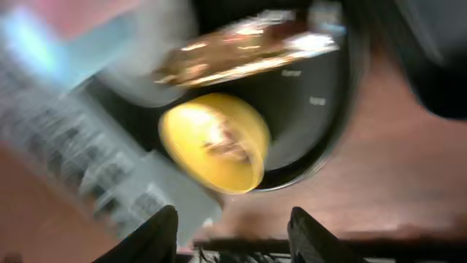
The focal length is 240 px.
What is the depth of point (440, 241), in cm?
23.2
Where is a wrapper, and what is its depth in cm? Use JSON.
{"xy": [241, 47], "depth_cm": 18.0}
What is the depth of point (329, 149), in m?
0.217
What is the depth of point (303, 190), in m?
0.292
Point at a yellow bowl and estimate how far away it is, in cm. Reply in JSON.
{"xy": [215, 142], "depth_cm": 28.6}
